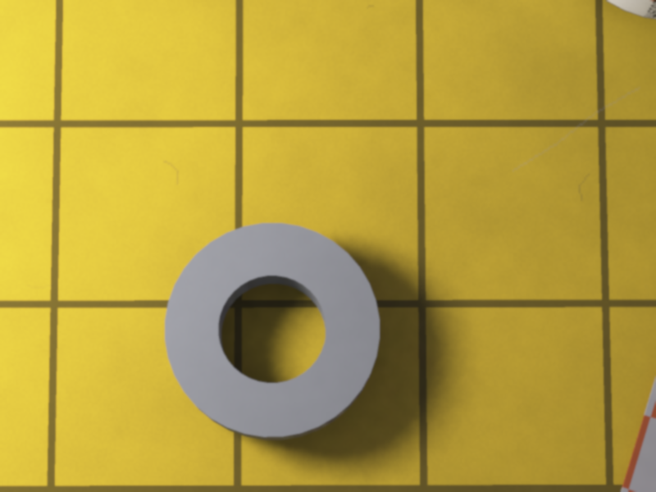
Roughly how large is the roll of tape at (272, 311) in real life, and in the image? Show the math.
Actual span ≈ 6.4 cm
Edge pixels: (272, 223), (272, 439)
Span in the image = 439 − 223 = 216 px
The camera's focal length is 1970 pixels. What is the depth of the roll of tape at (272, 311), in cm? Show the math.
Distance = focal length × actual span ÷ span in the image = 1970 × 6.4 ÷ 216 = 58.4 cm
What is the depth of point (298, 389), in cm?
58.2
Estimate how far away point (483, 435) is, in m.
0.599
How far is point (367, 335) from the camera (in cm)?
58.4
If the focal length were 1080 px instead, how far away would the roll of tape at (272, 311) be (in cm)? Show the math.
Distance = focal length × actual span ÷ span in the image = 1080 × 6.4 ÷ 216 = 32.0 cm
